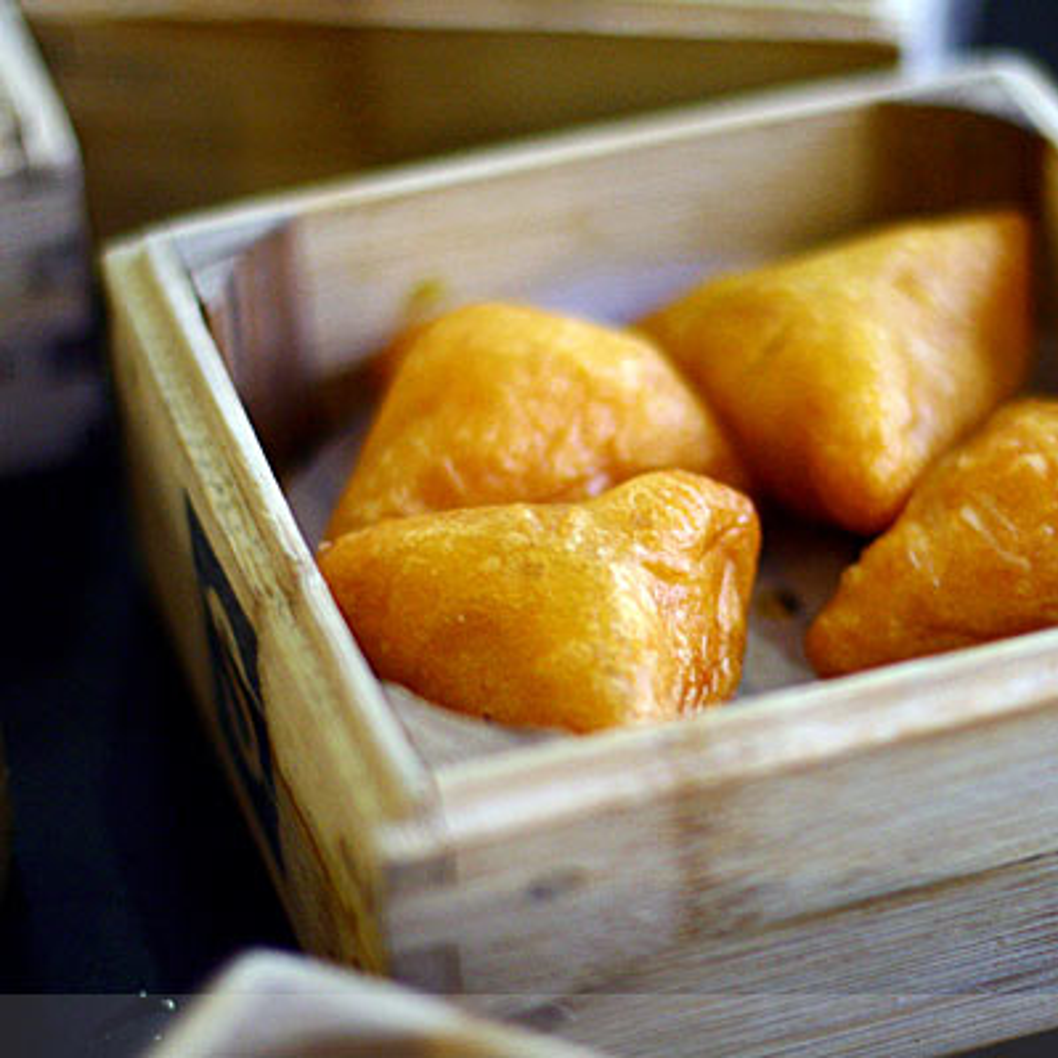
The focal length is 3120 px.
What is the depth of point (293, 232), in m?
0.487
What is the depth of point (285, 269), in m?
0.489
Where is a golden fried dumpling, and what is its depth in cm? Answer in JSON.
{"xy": [1030, 539], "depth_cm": 44.8}
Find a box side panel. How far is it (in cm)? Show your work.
Position in the image: (245, 640)
Edge pixels: (107, 263), (372, 963)
Apparent size = √((372 - 107)² + (963 - 263)²) = 748 px
True size ≈ 10.5 cm
Distance = focal length × true size / apparent size = 3120 × 10.5 / 748 = 43.8 cm
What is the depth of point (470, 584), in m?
0.431
